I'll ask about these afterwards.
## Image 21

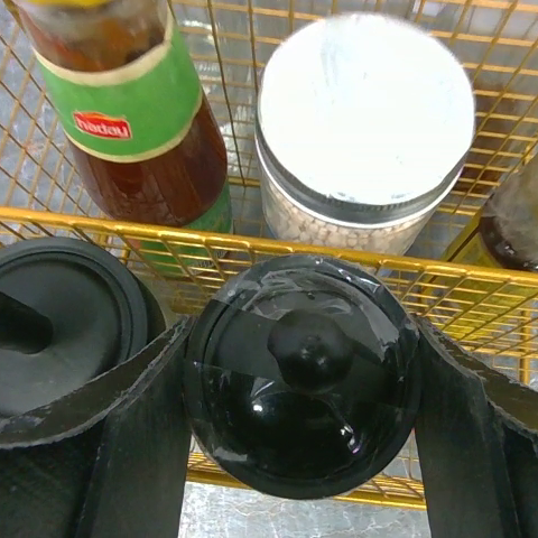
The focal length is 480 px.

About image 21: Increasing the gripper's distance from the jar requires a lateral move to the left.
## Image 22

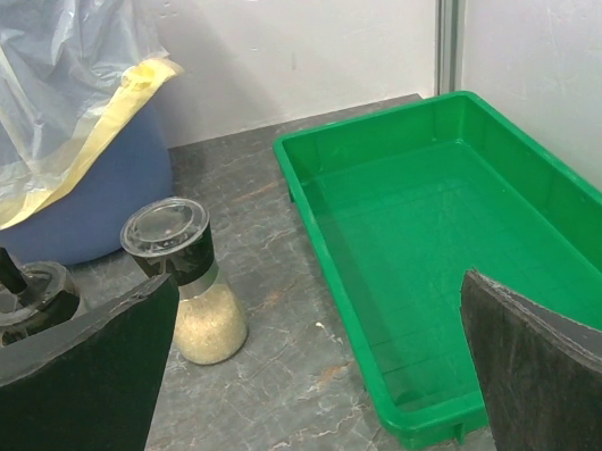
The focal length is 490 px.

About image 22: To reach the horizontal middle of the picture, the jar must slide right.
